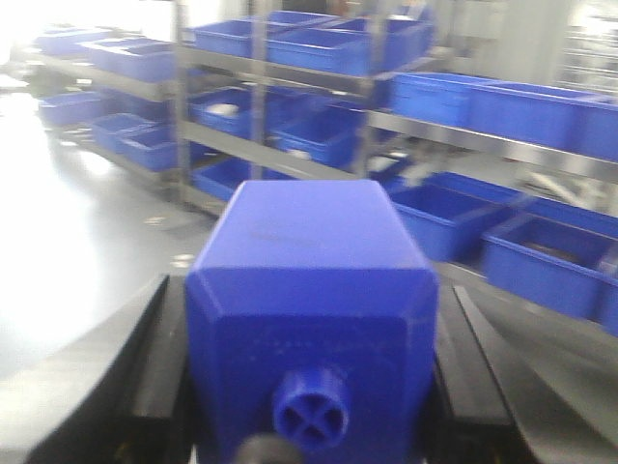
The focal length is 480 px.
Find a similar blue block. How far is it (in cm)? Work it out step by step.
Position in the image: (309, 271)
Opposite edges: (187, 322), (435, 322)
Span in pixels = 435 - 187 = 248 px
True span ~ 4.2 cm
Distance from the camera = focal length * true span / span in pixels = 480 * 4.2 / 248 = 8.1 cm
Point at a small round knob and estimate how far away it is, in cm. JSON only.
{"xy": [311, 415], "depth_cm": 7.6}
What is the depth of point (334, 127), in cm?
235.3
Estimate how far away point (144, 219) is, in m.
2.890
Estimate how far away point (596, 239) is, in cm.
177.0
